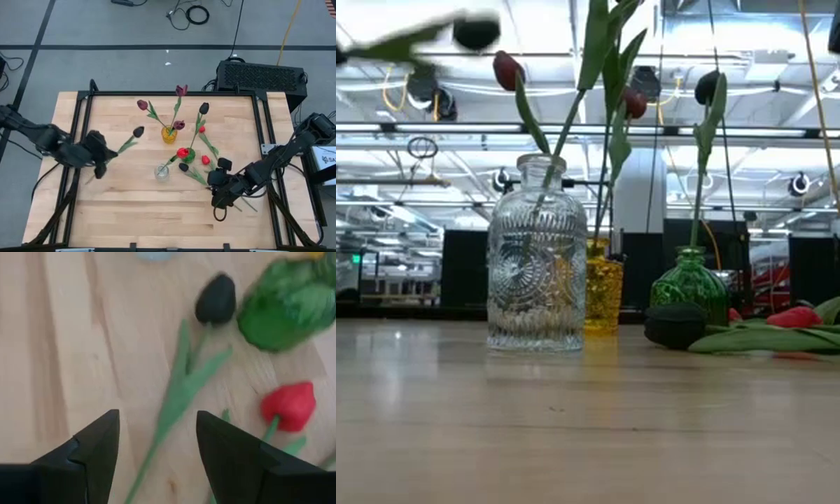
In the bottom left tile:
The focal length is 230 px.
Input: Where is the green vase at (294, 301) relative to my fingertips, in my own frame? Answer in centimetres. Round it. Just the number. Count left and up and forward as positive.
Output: (-10, 5, 7)
